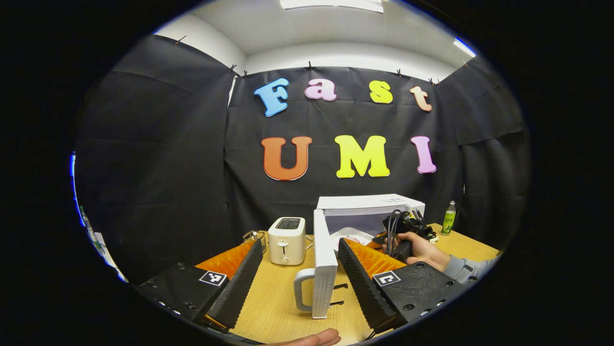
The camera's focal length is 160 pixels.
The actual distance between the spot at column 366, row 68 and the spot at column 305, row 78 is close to 55.2 centimetres.
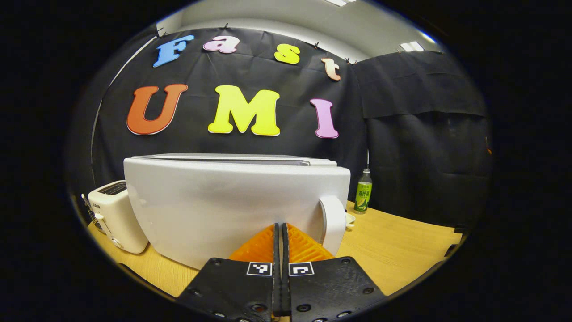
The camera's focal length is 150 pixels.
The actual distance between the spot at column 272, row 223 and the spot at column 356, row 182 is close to 96.9 centimetres.
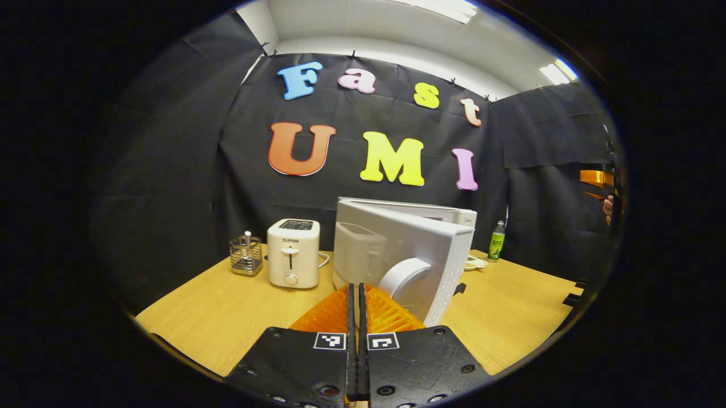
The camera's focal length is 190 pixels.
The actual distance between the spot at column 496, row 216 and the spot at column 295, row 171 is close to 126.4 centimetres.
